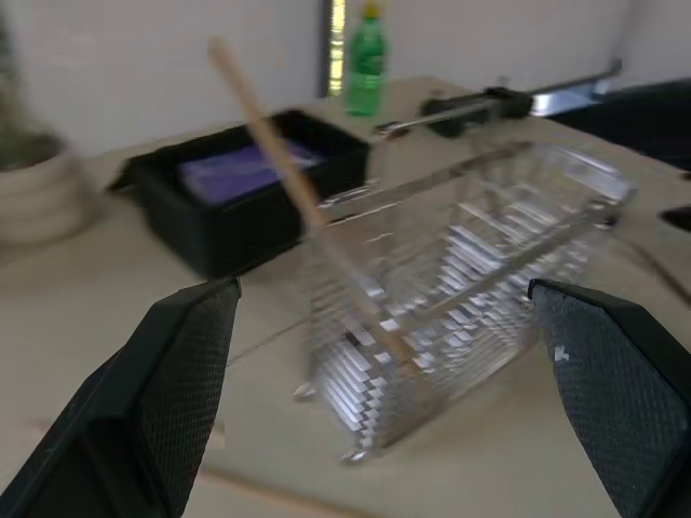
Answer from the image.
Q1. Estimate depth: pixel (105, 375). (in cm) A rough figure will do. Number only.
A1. 6

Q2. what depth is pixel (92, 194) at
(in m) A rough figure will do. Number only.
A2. 0.44

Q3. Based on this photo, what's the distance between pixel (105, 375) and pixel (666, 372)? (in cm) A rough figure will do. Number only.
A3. 8

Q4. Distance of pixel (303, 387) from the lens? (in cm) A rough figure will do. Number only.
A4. 30

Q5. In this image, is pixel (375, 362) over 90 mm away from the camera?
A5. Yes

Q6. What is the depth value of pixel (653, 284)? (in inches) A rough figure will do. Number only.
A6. 16

